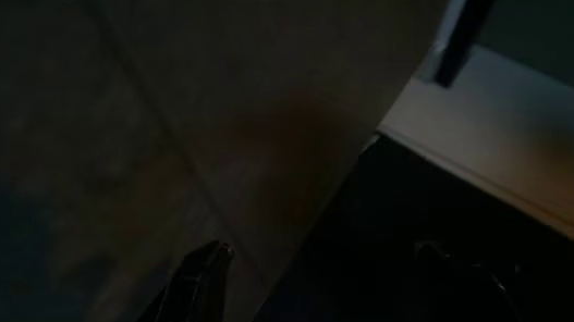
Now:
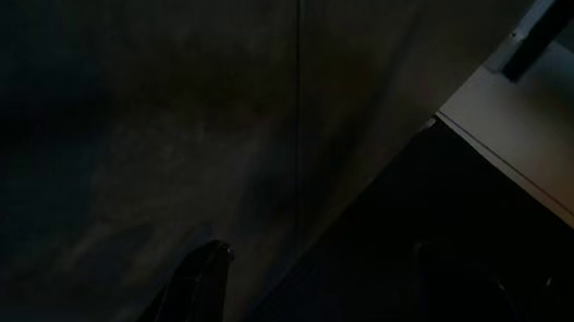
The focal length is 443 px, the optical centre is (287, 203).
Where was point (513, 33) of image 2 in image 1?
[434, 45]
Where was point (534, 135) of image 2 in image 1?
[476, 133]
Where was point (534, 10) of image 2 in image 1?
[448, 21]
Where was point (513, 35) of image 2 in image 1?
[434, 47]
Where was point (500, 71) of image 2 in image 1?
[433, 79]
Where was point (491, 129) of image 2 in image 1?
[436, 135]
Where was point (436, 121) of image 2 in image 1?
[379, 136]
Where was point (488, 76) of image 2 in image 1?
[422, 86]
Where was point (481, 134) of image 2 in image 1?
[427, 141]
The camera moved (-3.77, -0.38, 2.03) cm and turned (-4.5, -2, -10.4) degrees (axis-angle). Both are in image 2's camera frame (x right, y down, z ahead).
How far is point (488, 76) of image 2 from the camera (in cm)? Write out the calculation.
Match in image 1: (422, 86)
Lens distortion: small
With the camera's turn undone = (422, 86) rotated by (4.5, 2, 10.4) degrees = (465, 75)
Parallax in x = 465 - 488 = -23 px
Pixels from centre = 465 - 287 = 178 px
Depth = (focal length · move right - pixels from centre · move ahead) / parallax = (443 · (-3.77) - 178 · 2.03) / (-23) = (-1670.11 - 361.34) / (-23) = -2031.45 / (-23) = 88.3 cm
